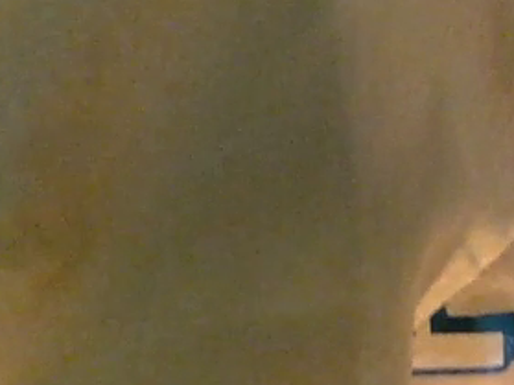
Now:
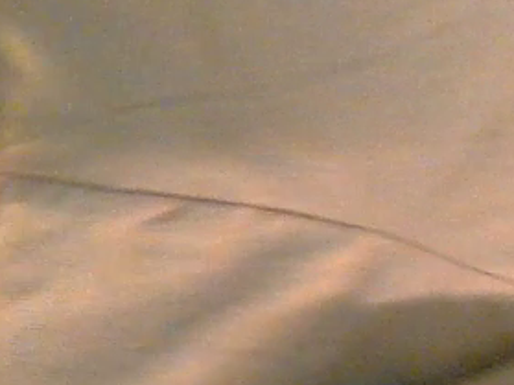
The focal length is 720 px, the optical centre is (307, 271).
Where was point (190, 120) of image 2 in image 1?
out of view
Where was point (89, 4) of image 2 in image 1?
out of view
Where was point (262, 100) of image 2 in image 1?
out of view
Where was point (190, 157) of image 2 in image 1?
out of view
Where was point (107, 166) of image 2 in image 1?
out of view
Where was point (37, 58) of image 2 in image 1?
out of view
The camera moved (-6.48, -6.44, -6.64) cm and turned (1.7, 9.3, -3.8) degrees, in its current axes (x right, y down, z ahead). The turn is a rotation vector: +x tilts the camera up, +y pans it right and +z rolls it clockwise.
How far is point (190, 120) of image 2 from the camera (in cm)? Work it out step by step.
Match in image 1: out of view, so can't triangulate
Depth ≈ 15.7 cm
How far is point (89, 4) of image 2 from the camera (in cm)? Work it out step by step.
Match in image 1: out of view, so can't triangulate
Depth ≈ 14.9 cm
